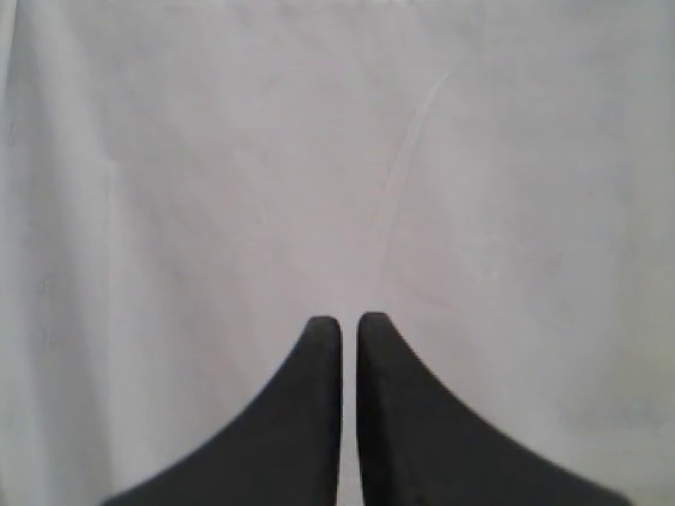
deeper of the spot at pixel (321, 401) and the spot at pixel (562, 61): the spot at pixel (562, 61)
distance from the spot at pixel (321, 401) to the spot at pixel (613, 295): 27 inches
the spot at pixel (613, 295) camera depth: 27 inches
